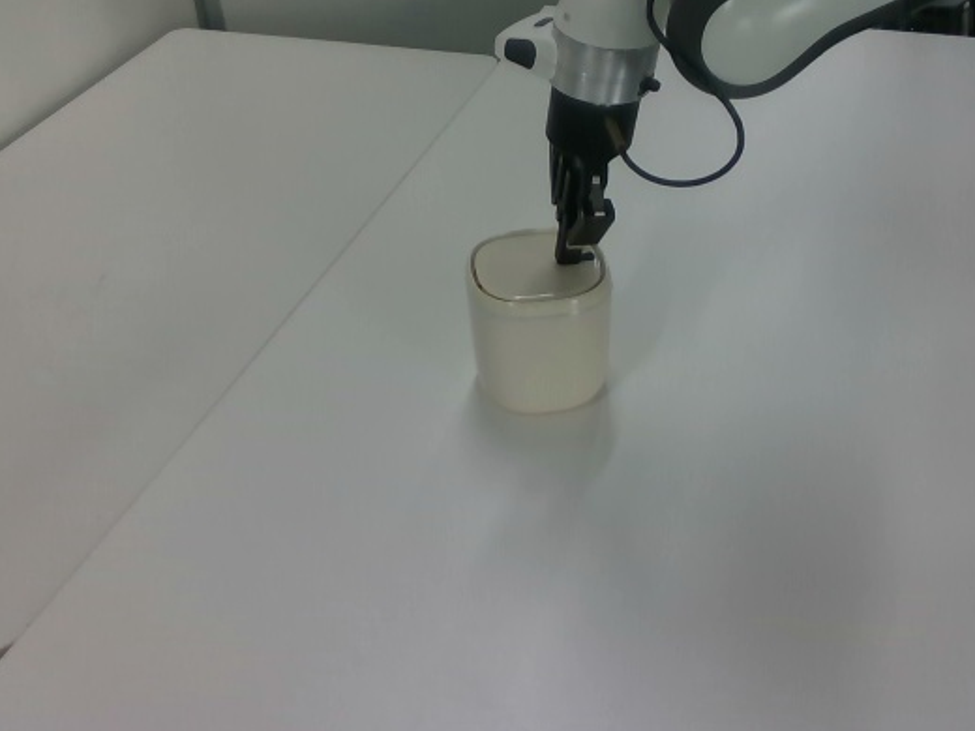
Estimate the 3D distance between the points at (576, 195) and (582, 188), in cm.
1.8
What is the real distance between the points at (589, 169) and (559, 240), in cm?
11.0
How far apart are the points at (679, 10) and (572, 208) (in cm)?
24.5
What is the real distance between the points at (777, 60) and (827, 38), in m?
0.038
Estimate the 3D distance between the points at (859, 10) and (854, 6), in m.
0.005
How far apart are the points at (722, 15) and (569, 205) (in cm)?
26.3
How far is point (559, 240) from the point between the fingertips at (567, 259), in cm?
2.1
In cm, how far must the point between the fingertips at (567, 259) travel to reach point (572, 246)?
3.2
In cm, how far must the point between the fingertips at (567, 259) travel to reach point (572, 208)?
7.1
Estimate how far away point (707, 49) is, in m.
0.778
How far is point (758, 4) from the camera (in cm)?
75.8
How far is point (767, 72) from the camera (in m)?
0.783
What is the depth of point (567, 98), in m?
0.931
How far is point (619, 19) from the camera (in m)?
0.862
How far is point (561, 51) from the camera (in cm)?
89.6
